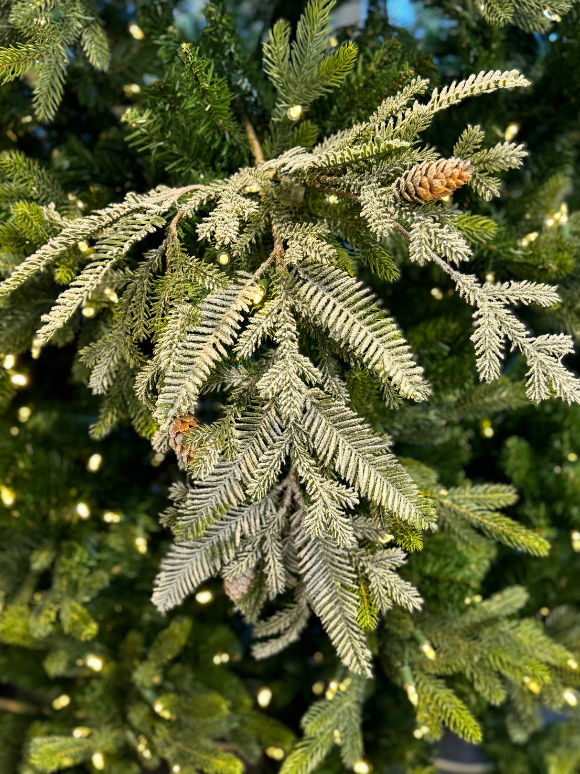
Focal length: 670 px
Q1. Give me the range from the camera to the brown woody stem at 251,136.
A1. Around 52.9 cm.

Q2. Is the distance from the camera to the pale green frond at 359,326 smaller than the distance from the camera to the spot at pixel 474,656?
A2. Yep.

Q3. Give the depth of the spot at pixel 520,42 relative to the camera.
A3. Around 70.4 cm.

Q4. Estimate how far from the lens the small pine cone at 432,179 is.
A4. Around 38.9 cm.

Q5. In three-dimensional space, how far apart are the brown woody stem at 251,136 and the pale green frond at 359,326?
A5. Around 21.9 cm.

